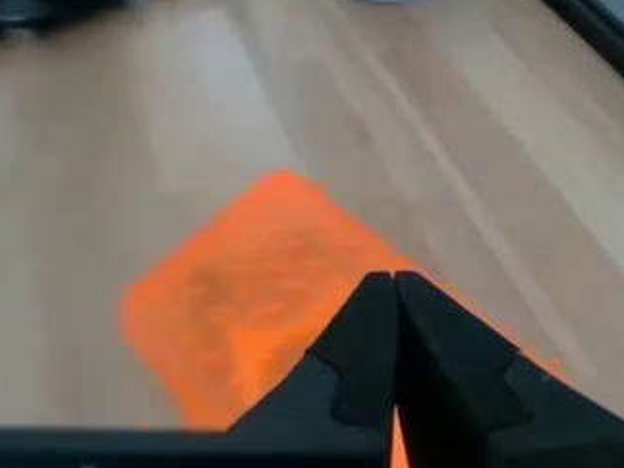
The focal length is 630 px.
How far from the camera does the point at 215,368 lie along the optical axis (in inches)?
13.79

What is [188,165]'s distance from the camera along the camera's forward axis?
0.439 meters

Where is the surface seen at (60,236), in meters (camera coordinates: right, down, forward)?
(-0.165, 0.001, 0.418)

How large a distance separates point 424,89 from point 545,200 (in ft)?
0.406

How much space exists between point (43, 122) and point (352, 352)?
1.525 feet

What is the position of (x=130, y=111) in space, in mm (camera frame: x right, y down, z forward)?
(-137, -93, 475)

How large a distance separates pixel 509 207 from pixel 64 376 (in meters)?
0.281

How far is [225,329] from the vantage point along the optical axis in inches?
14.29

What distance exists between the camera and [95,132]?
46.7 cm

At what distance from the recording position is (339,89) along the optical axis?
0.462 m

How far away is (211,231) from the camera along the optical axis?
15.88 inches

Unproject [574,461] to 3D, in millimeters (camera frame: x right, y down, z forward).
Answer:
(18, 16, 44)

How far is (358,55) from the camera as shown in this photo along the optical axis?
1.572ft

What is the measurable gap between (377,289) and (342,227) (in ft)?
0.969

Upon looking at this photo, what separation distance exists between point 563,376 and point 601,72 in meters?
0.235

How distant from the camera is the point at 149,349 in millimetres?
365

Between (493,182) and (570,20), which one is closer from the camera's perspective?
(493,182)

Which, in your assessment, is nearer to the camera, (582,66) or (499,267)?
(499,267)

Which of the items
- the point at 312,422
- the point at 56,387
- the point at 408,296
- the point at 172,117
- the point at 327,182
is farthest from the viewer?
the point at 172,117

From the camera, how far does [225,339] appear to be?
359 mm

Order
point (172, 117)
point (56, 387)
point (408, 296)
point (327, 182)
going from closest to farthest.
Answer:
point (408, 296), point (56, 387), point (327, 182), point (172, 117)

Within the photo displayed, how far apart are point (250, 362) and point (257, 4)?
32.1 cm
